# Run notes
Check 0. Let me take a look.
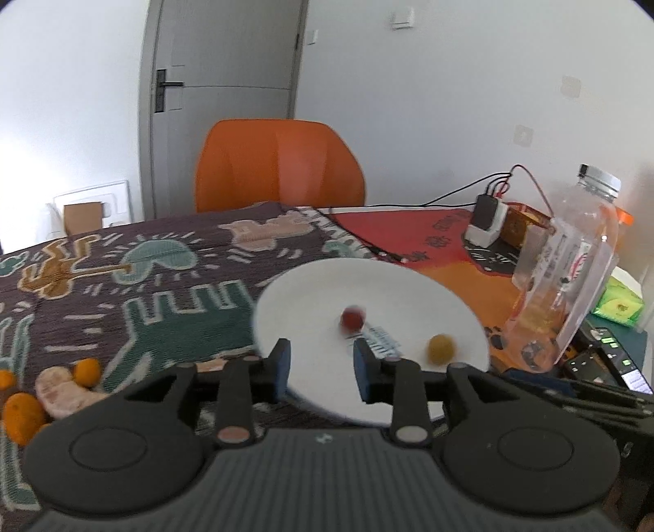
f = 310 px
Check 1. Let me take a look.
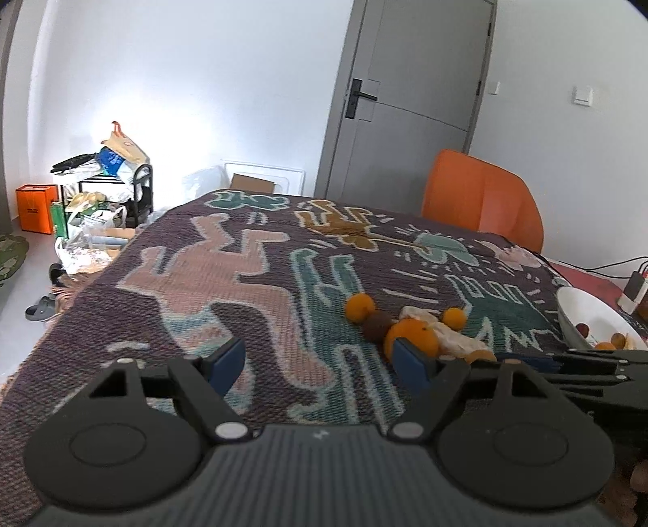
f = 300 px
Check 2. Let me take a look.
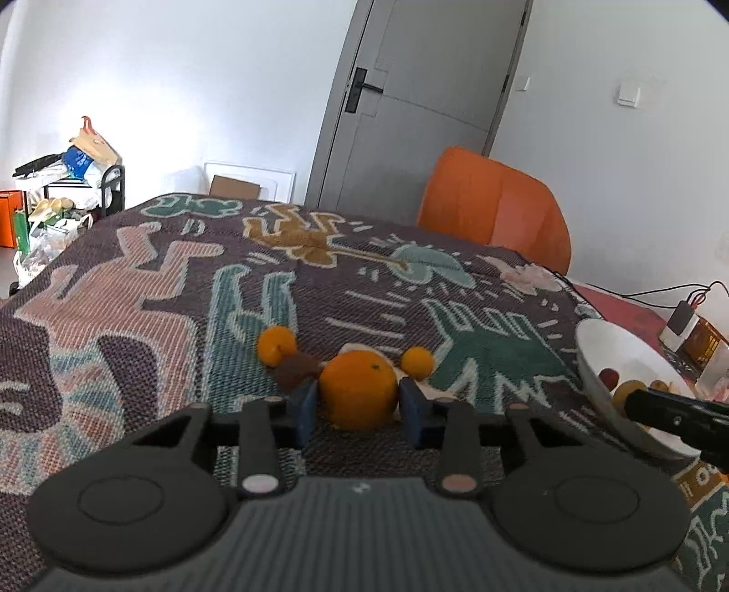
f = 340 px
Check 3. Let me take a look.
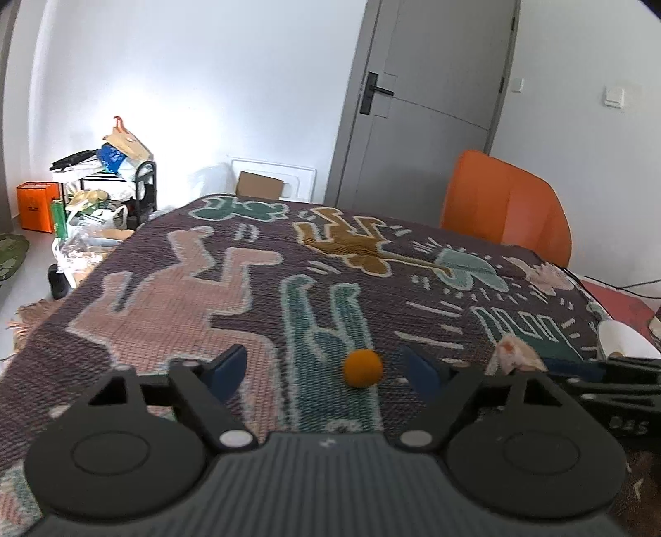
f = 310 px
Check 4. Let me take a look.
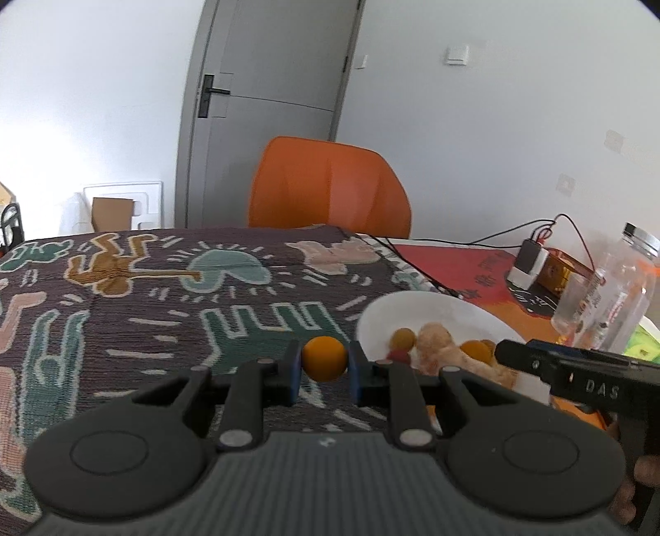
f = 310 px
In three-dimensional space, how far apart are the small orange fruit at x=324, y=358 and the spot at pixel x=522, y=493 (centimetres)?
about 10.0 cm
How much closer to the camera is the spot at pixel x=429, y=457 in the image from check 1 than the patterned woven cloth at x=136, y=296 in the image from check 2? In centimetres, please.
17.1 cm
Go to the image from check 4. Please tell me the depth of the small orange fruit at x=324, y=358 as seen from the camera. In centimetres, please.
about 13.0 cm
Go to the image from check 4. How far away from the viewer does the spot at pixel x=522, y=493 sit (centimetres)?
about 3.6 cm
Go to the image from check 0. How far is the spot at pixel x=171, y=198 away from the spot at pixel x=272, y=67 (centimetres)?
about 93.3 cm
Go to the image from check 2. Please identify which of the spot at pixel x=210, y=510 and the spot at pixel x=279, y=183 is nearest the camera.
the spot at pixel x=210, y=510
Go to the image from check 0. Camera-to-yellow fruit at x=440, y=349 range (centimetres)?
about 23.9 cm
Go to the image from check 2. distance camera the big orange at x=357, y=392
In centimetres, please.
about 13.3 cm
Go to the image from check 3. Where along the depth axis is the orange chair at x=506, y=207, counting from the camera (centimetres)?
about 74.9 cm
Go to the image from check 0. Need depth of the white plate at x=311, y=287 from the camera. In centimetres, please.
about 30.7 cm
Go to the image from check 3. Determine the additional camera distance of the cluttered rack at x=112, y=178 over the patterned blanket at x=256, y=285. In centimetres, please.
about 104.6 cm
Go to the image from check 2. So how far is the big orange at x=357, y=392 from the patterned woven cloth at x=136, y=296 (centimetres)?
about 19.7 cm
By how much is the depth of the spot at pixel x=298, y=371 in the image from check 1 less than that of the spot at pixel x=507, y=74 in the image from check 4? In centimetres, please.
51.2 cm
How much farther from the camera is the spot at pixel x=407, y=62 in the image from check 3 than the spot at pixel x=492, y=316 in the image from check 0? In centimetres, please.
92.7 cm
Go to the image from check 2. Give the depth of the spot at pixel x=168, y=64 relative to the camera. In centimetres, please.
about 112.9 cm
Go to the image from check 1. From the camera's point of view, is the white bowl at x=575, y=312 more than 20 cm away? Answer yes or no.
yes
